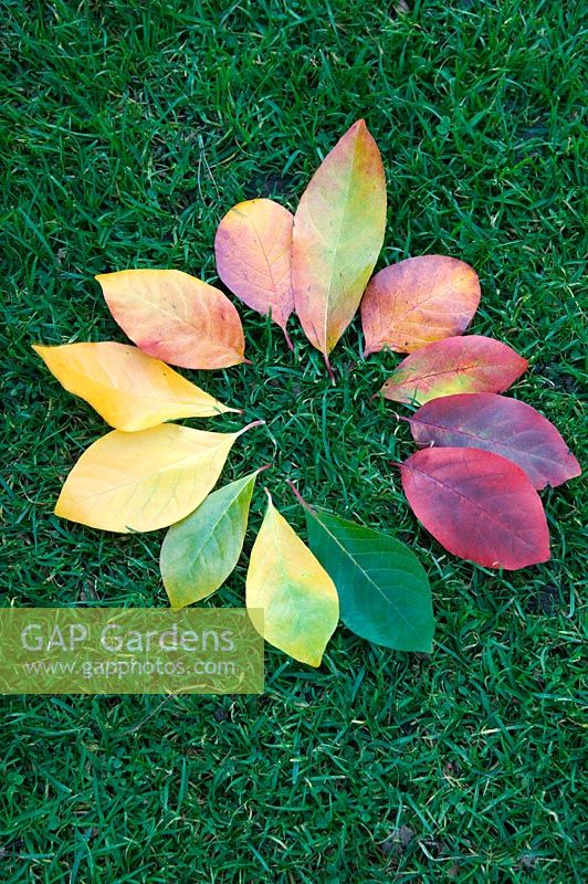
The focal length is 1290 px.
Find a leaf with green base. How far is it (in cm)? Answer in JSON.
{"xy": [374, 582], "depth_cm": 66.9}
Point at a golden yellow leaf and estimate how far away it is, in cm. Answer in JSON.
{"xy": [128, 383], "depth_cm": 68.4}
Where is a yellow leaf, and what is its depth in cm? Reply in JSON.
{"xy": [338, 237], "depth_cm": 69.5}
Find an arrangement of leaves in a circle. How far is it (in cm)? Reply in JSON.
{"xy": [323, 297], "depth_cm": 69.8}
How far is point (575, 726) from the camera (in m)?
0.683
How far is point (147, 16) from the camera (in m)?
0.734
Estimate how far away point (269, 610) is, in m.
0.667
